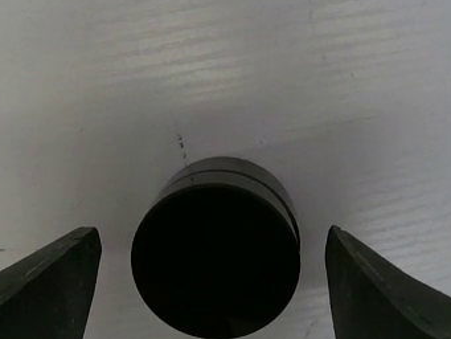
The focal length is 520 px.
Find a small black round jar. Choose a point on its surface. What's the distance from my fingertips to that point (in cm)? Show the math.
Where the fingertips would meet: pixel (211, 243), depth ≈ 14.9 cm
Small black round jar: pixel (214, 264), depth ≈ 14.0 cm
Forward = object depth − fingertip depth = 14.0 − 14.9 = -0.9 cm
Right of the fingertips ≈ 0.1 cm
Down from the fingertips ≈ 0.5 cm
Straight-line distance = √(forward² + right² + down²) = √((-0.9)² + 0.1² + 0.5²) = 1.0 cm
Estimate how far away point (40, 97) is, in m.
0.16
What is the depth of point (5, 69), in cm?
15.8
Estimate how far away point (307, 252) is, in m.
0.17
